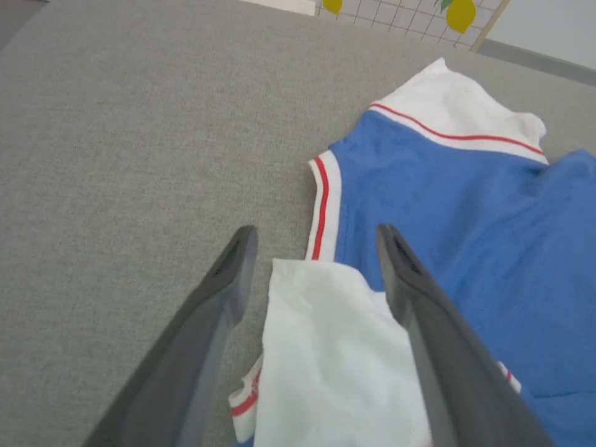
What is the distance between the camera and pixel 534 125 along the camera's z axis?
0.268m

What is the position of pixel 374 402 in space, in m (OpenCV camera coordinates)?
(0.038, 0.089, 0.152)

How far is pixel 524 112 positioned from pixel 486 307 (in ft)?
0.665

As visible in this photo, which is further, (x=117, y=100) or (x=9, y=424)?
(x=117, y=100)

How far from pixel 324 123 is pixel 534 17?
95.9 cm

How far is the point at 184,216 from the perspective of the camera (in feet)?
0.640

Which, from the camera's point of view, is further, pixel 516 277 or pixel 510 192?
pixel 510 192

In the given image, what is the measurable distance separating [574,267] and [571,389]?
0.090 meters

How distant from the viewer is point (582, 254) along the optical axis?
229mm

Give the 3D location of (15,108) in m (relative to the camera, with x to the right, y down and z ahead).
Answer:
(-0.213, -0.087, 0.221)

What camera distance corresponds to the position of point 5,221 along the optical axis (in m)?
0.183

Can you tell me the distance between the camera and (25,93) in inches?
9.01

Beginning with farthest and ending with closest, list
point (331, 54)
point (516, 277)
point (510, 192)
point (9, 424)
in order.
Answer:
point (331, 54), point (510, 192), point (516, 277), point (9, 424)

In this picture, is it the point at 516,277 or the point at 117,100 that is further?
the point at 117,100

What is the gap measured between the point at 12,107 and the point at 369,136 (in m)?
0.273

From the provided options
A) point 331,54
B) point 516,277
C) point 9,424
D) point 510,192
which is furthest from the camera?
point 331,54

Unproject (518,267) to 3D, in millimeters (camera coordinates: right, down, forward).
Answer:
(155, 31, 211)

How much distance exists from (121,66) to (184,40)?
0.062 meters

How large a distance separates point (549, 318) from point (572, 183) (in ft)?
0.419

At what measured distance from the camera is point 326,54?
0.949 ft

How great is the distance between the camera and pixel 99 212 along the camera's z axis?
0.626ft

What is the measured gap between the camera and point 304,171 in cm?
22.2

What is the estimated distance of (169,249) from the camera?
0.609 feet
